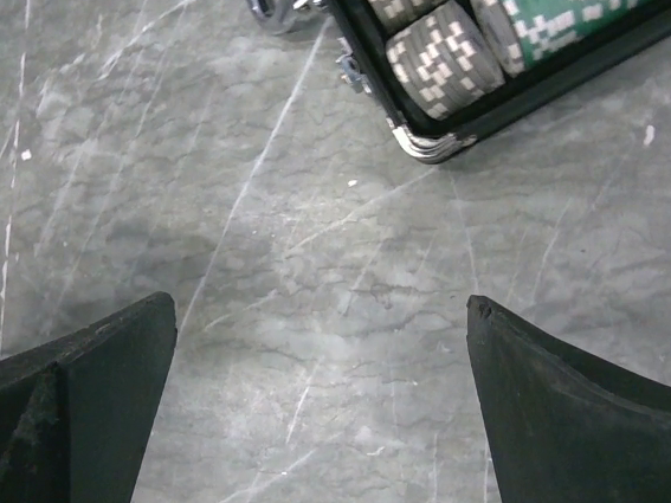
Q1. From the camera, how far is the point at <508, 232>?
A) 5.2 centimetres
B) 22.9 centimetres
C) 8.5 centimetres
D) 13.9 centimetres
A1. B

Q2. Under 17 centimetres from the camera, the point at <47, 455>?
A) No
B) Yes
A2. B

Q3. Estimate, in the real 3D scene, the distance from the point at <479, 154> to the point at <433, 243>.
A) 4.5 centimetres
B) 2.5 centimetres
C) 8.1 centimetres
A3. A

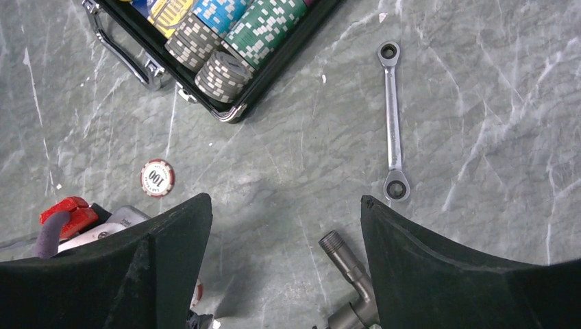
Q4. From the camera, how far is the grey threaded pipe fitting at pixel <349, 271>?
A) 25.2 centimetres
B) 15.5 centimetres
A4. A

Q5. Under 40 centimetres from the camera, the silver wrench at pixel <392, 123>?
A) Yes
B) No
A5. A

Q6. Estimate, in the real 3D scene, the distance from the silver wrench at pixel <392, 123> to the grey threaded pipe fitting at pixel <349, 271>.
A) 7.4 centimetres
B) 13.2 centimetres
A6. B

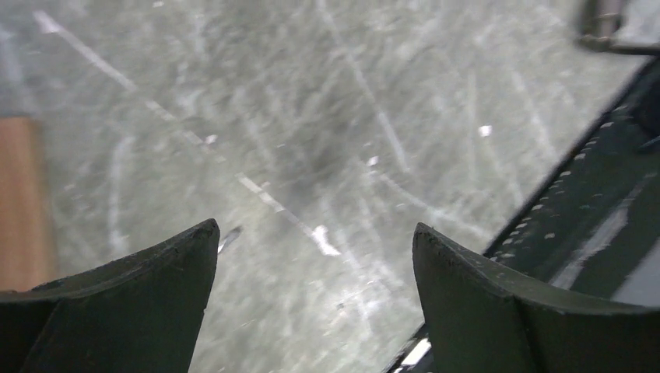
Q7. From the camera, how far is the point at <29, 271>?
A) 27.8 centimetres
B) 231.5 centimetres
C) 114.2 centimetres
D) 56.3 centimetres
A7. A

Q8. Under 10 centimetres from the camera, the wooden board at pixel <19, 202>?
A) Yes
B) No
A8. B

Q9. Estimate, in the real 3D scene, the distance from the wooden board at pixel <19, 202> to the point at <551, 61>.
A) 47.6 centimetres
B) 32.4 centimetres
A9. A

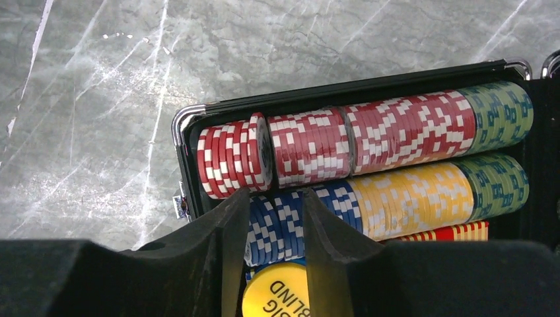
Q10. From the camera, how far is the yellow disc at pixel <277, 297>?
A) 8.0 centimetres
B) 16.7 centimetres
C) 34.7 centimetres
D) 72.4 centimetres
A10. B

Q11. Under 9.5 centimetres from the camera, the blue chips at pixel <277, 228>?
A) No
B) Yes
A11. A

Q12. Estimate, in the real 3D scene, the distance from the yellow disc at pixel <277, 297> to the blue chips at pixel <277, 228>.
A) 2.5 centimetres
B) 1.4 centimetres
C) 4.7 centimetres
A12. C

